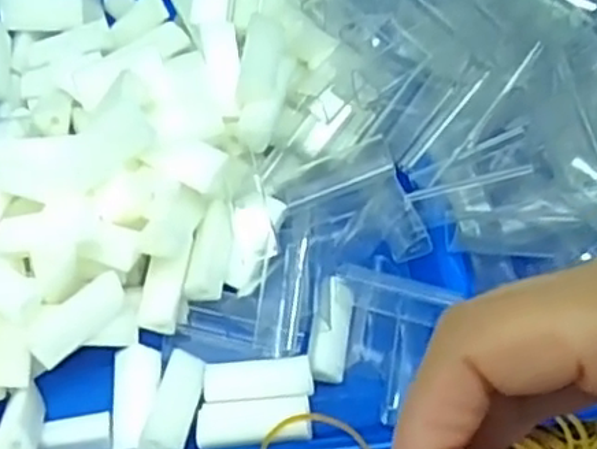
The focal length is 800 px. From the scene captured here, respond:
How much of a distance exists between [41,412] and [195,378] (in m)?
0.07

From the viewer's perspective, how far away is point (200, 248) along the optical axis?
1.175ft

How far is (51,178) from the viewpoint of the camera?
352mm

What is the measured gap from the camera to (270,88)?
1.212 feet

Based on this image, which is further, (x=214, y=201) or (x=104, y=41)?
(x=104, y=41)

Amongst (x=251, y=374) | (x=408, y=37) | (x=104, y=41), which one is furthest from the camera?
(x=104, y=41)

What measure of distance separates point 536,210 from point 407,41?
9.7 cm

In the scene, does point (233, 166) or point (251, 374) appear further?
point (233, 166)

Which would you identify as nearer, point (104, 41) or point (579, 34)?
point (579, 34)

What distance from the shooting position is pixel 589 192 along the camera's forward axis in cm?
35.9

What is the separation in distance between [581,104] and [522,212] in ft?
0.18

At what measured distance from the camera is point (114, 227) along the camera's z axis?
13.27 inches

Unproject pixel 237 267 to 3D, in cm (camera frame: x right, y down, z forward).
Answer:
(-2.8, 2.0, 36.5)

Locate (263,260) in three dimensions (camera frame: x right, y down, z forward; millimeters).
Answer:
(-16, 16, 361)

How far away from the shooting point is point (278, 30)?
0.39m

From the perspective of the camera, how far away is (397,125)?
386 mm

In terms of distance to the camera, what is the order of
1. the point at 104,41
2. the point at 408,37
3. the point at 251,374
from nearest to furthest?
the point at 251,374 < the point at 408,37 < the point at 104,41

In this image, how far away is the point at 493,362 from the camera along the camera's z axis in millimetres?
160

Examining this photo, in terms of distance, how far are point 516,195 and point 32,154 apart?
22.0 cm

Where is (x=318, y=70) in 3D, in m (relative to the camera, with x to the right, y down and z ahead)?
(0.009, -0.076, 0.398)

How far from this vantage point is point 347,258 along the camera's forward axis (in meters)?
0.38

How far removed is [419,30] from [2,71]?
21.6 cm

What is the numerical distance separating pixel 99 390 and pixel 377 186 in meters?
0.16
